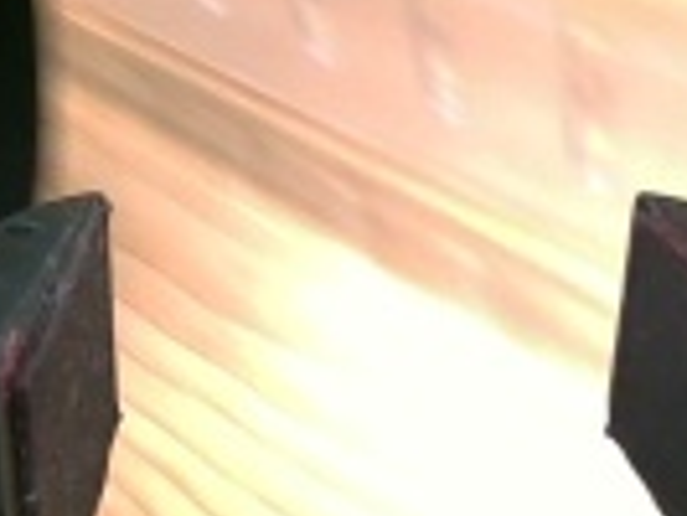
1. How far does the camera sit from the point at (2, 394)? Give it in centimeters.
7.3 centimeters, roughly.
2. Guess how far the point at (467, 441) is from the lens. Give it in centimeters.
Close to 23.2 centimeters.
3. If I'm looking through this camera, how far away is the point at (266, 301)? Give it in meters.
It's about 0.259 meters away.
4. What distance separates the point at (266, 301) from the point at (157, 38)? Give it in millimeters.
Approximately 101 millimeters.
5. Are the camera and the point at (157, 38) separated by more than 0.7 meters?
no
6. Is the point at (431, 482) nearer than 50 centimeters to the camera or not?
yes
